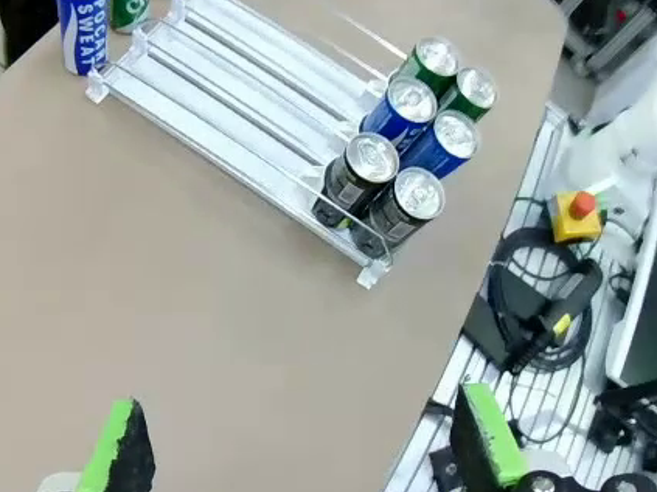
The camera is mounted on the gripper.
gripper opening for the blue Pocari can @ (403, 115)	1.9 inches
